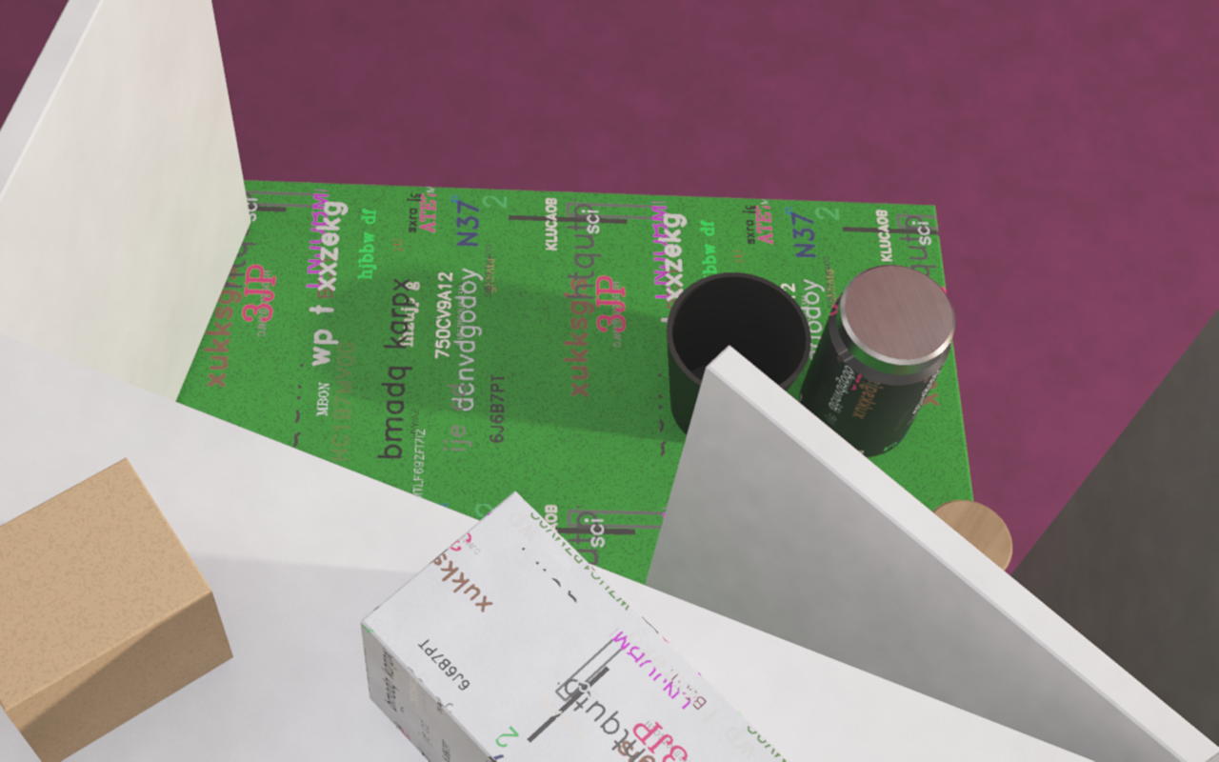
From the jar at pixel [879, 356] to the point at [128, 616] it is 49 cm.
The jar at pixel [879, 356] is at a depth of 91 cm.
Seen from the camera, the point at [236, 280] lies at a depth of 103 cm.
